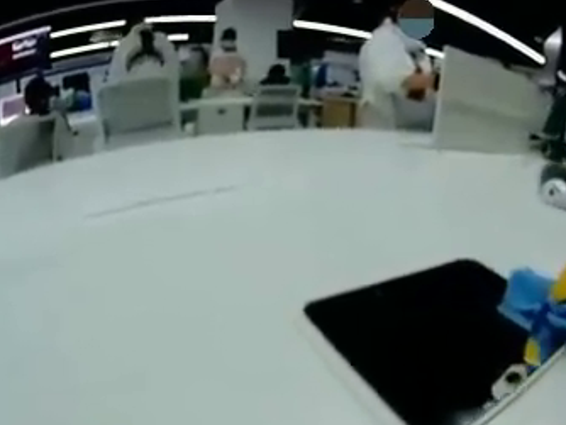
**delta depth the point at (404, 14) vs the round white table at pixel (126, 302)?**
133.1 cm

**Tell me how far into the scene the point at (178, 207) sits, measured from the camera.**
53.2 cm

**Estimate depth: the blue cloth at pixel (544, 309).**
25.6 cm

